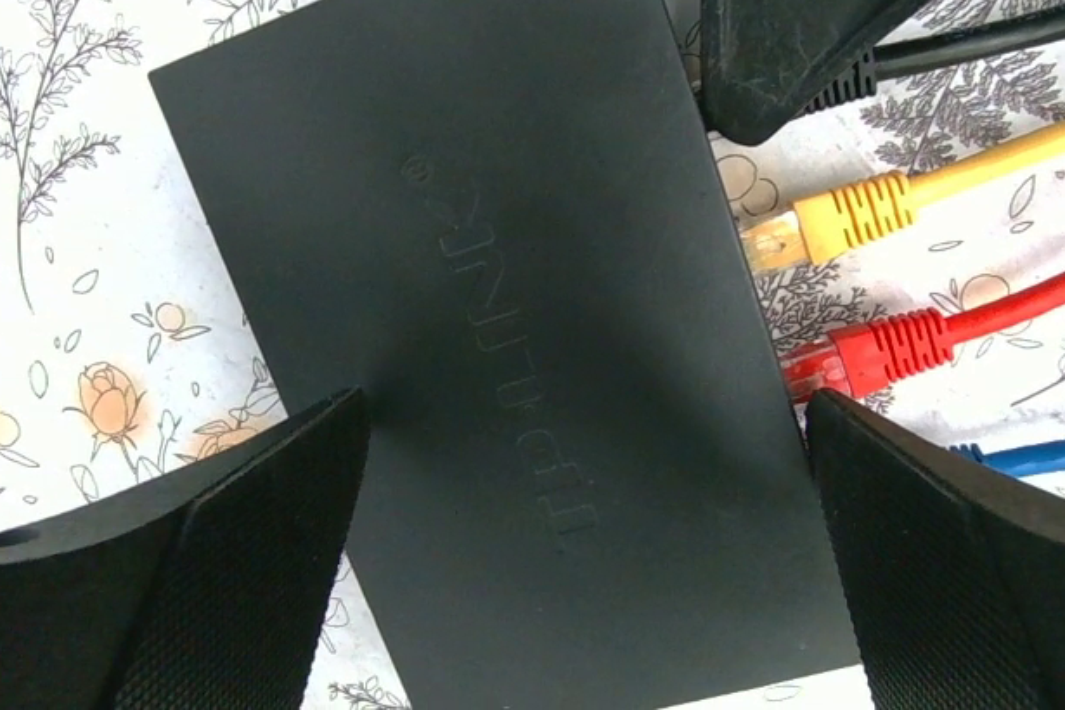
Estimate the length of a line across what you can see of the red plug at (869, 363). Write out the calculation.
True size: about 1.4 cm
Opposite edges: (856, 326), (878, 390)
Apparent size = sqrt((878 - 856)^2 + (390 - 326)^2) = 68 px
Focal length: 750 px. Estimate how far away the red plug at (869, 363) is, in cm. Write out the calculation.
Distance from the camera = focal length * true size / apparent size = 750 * 1.4 / 68 = 15.4 cm
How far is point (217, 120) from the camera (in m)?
0.145
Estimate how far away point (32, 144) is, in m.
0.179
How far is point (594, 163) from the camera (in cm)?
13.8
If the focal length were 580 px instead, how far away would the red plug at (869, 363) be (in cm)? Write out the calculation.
Distance from the camera = focal length * true size / apparent size = 580 * 1.4 / 68 = 11.9 cm
